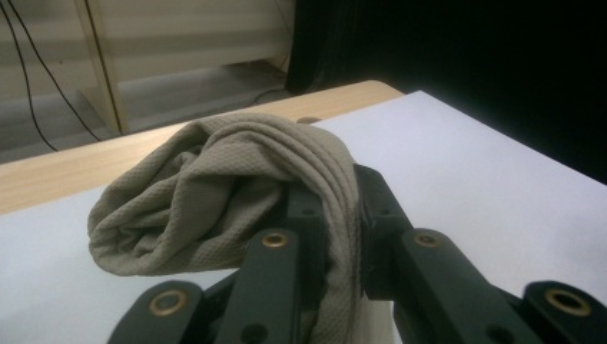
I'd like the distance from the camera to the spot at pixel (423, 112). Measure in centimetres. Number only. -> 50.8
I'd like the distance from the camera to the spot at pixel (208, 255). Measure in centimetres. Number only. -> 9.5
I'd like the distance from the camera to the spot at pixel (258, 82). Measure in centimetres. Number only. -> 194.6
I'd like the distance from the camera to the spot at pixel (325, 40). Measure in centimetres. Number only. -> 138.3
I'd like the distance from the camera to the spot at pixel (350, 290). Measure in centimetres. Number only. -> 7.9
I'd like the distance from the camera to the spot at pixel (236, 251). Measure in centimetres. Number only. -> 9.6
